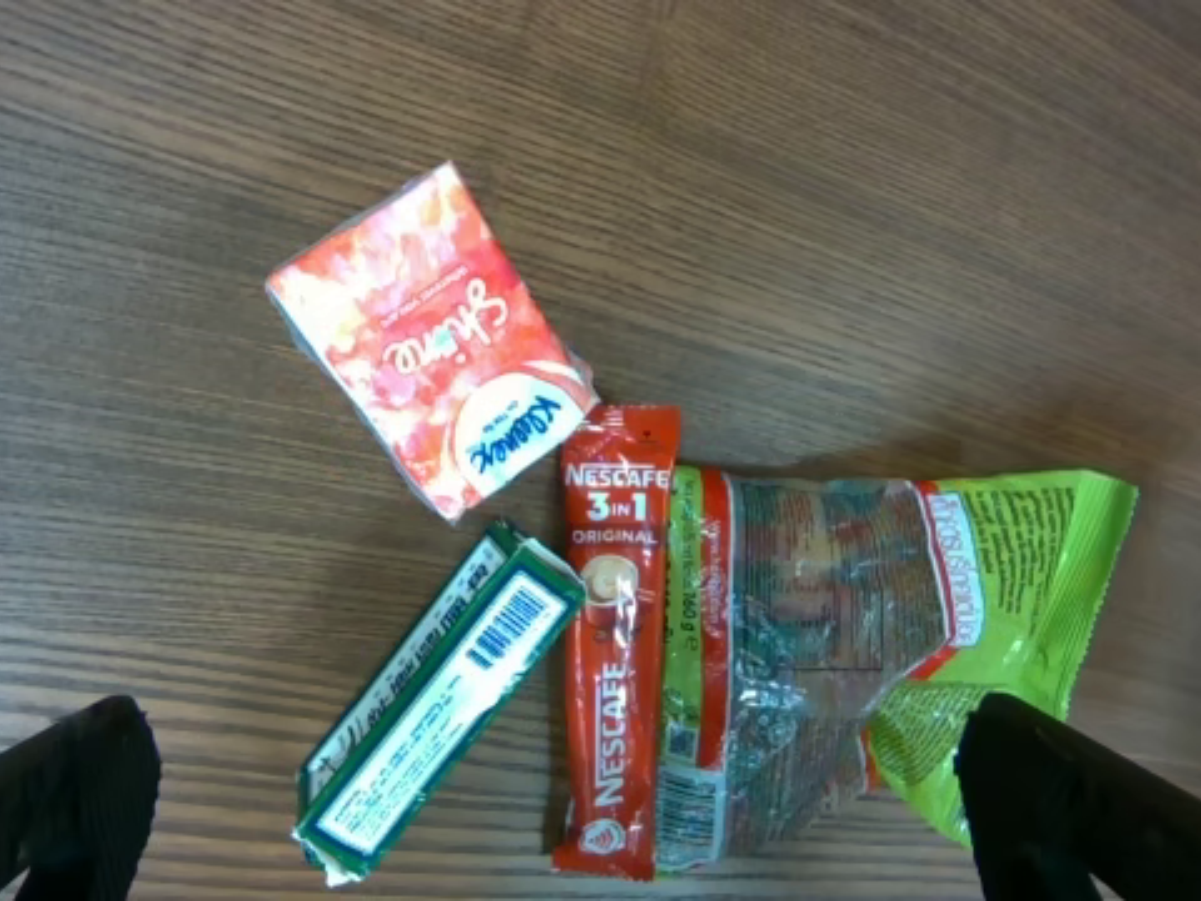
The estimated length of the teal packet at (501,611) is 10.0 cm.
Measured from the camera, the teal packet at (501,611) is 21.0 cm away.
